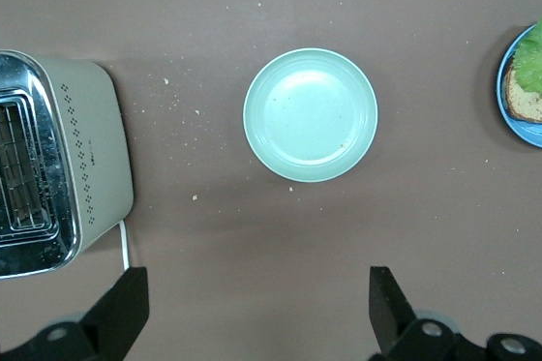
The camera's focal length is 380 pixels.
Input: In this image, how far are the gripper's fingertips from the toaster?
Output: About 336 millimeters straight-line.
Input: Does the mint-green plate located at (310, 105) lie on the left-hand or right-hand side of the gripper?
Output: Right.
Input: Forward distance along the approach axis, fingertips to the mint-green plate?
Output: Something like 415 millimeters.
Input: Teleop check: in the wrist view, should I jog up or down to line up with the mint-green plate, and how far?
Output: Approximately 68 millimeters up.
